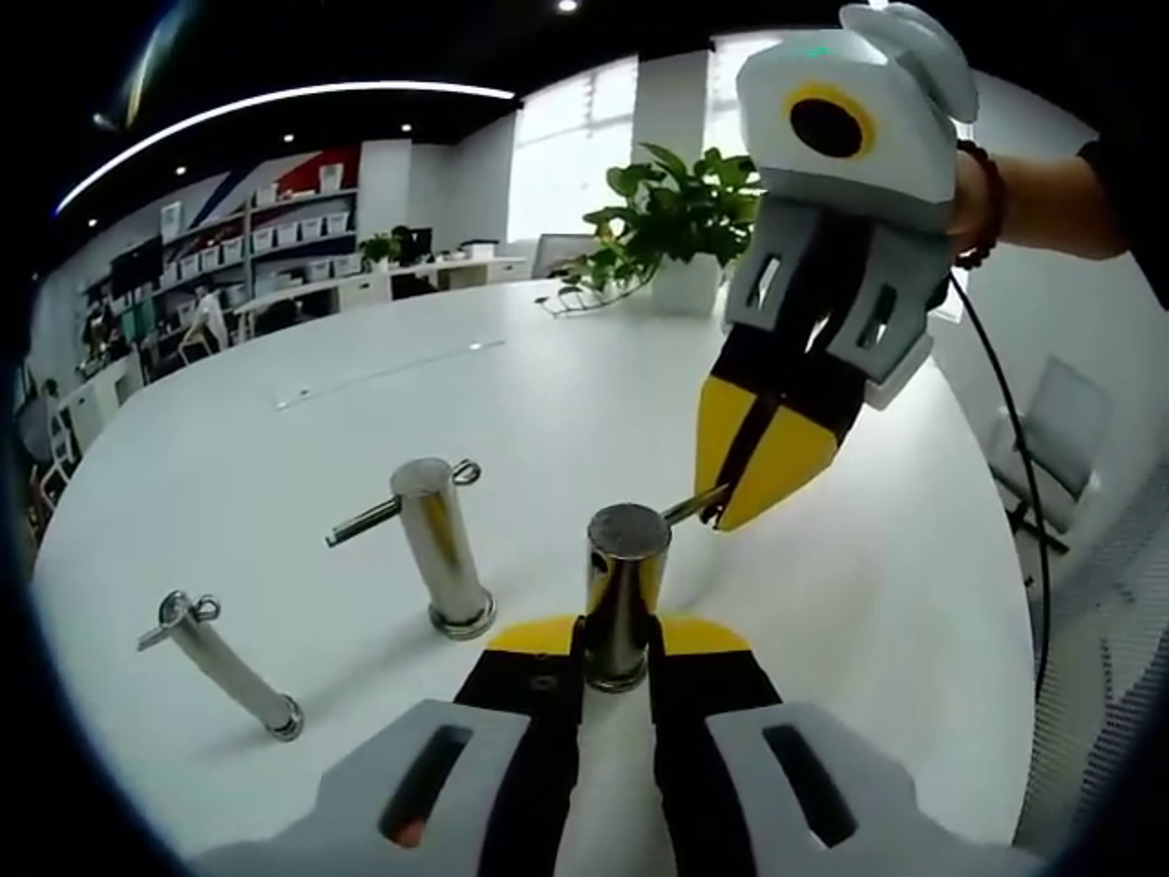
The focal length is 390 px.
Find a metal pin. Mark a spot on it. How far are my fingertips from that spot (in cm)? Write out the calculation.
Where the fingertips would meet: pixel (619, 627), depth ≈ 11.6 cm
Metal pin: pixel (627, 534), depth ≈ 9.0 cm
Forward = object depth - fingertip depth = 9.0 - 11.6 = -2.6 cm
Right of the fingertips ≈ 0.1 cm
Down from the fingertips ≈ -3.8 cm
Total distance = sqrt(forward^2 + right^2 + down^2) = sqrt((-2.6)^2 + 0.1^2 + (-3.8)^2) = 4.6 cm
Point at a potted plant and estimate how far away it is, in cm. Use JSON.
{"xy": [684, 220], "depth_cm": 59.7}
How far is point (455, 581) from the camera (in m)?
0.11
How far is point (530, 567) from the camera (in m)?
0.16
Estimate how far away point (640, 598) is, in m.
0.09
